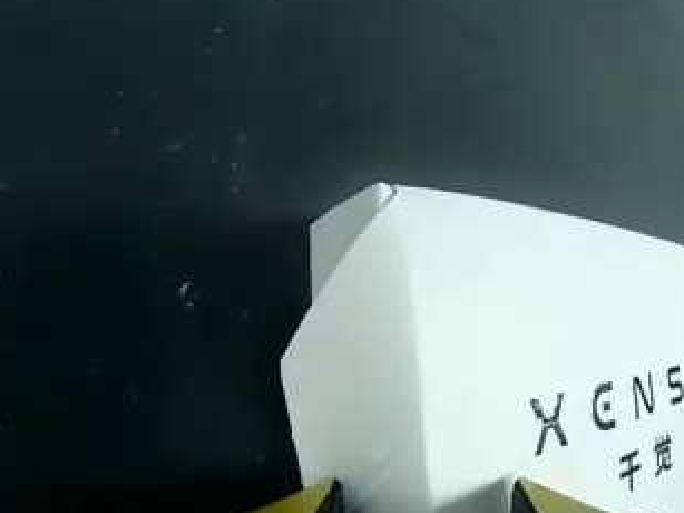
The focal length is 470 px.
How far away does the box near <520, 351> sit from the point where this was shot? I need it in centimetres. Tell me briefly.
The estimated depth of the box near <520, 351> from the camera is 11.7 centimetres.

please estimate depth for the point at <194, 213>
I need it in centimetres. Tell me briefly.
The distance between the lens and the point at <194, 213> is 12.7 centimetres.

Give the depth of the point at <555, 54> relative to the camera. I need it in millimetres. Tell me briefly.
From where the picture was taken, the point at <555, 54> is about 222 millimetres away.

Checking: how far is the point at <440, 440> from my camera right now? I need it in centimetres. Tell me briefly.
The distance from the camera to the point at <440, 440> is 10.2 centimetres.

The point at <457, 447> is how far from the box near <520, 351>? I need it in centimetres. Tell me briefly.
The straight-line distance between the box near <520, 351> and the point at <457, 447> is 3.2 centimetres.

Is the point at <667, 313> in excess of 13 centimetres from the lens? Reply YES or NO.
YES

